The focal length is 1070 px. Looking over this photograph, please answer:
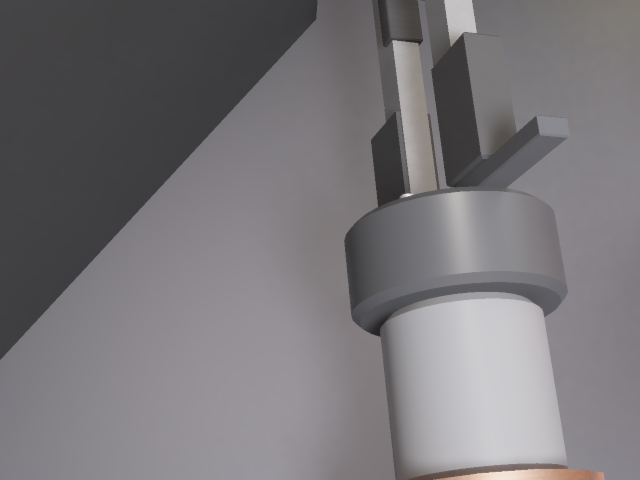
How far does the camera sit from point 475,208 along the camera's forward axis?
0.304 m

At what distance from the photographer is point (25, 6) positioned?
10.91 inches

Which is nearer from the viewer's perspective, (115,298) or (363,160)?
(115,298)

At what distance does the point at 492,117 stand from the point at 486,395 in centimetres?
8.0

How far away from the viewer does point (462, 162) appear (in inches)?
12.45

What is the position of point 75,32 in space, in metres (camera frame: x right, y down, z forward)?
(-0.069, -0.059, 0.304)

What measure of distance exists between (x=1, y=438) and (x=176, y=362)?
64 mm

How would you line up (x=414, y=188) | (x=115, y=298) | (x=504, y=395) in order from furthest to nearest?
(x=115, y=298)
(x=414, y=188)
(x=504, y=395)

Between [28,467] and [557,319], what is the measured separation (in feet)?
0.641

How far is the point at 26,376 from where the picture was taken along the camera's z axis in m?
0.375

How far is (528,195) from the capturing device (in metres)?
0.313

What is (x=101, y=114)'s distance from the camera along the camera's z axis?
0.342 m

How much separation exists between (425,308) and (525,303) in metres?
0.029

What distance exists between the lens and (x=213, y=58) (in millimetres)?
392

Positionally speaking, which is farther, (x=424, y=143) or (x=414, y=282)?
(x=424, y=143)

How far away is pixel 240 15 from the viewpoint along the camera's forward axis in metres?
0.392

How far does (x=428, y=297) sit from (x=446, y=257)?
15 mm

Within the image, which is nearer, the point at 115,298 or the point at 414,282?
the point at 414,282

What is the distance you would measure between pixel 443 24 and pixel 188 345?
5.68 inches

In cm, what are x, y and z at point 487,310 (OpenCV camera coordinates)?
(4.7, 2.0, 30.3)

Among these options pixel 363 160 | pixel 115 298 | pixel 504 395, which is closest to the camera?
pixel 504 395

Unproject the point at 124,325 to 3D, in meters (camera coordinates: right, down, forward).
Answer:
(-0.071, 0.031, 0.386)

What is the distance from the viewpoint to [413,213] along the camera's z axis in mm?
307
